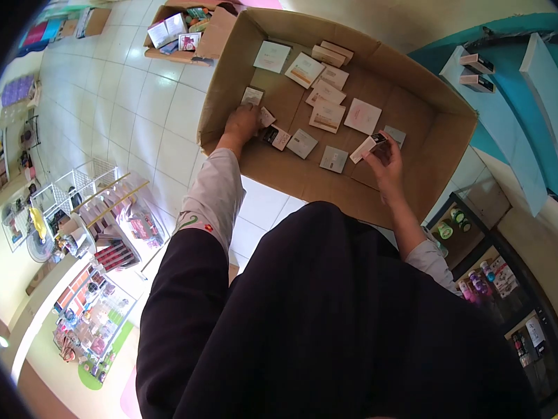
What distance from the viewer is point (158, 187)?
4.435 feet

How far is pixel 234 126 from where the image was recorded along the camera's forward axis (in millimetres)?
470

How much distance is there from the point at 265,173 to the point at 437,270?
0.425 metres

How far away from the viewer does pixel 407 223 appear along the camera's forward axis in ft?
1.080

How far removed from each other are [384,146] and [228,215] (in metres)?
0.328

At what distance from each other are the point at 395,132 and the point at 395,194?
0.921 ft

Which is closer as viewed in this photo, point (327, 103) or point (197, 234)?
point (197, 234)

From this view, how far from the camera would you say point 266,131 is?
0.589m

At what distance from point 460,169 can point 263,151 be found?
113.5 centimetres

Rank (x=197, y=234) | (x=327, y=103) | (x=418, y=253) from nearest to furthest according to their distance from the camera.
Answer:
(x=197, y=234)
(x=418, y=253)
(x=327, y=103)

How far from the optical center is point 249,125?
0.481m

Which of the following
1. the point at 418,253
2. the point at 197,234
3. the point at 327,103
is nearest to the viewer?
the point at 197,234

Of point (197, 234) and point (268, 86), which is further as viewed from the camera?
point (268, 86)

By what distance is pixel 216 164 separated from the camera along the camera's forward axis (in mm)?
385

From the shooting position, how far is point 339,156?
57.5 cm

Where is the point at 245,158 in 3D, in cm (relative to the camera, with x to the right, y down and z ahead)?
(-8.6, -12.7, 52.6)

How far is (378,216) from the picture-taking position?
487 mm

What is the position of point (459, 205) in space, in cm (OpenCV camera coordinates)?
(99.6, -3.3, 88.0)

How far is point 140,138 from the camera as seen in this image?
119.2 cm

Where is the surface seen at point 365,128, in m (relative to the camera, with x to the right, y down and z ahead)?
(0.222, -0.217, 0.505)

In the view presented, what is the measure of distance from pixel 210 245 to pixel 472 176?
54.63 inches

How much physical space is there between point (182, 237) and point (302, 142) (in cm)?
42.5

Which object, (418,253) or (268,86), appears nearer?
(418,253)
